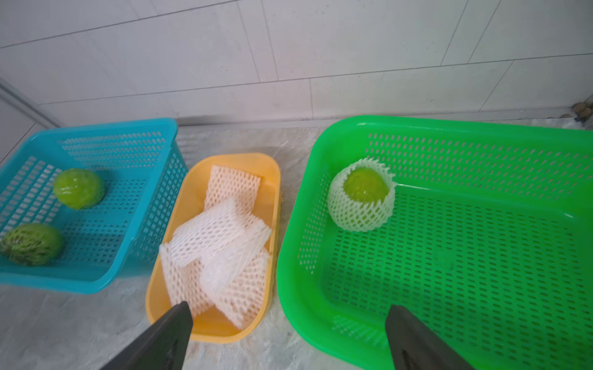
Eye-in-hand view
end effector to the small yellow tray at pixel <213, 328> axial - 0.11 metres
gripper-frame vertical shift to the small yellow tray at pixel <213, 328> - down 0.18 metres
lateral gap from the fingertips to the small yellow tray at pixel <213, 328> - left 0.10 metres
